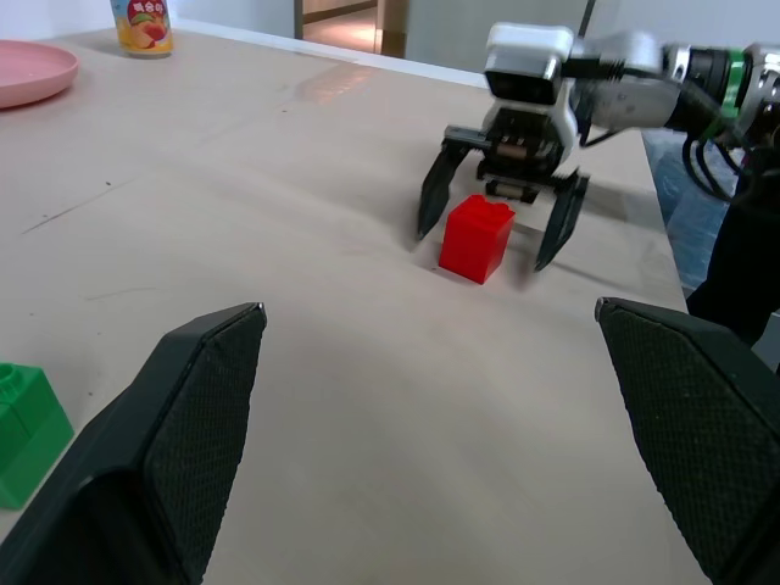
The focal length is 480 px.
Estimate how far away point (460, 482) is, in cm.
18.1
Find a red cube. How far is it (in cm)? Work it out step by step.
Location: (478, 230)
Edge pixels: (462, 276), (487, 201)
Span in the image = √((487 - 462)² + (276 - 201)²) = 79 px
Actual span ≈ 4.6 cm
Distance from the camera = focal length · actual span / span in the image = 480 · 4.6 / 79 = 27.9 cm
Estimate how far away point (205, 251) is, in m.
0.28
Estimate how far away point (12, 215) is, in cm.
29.7
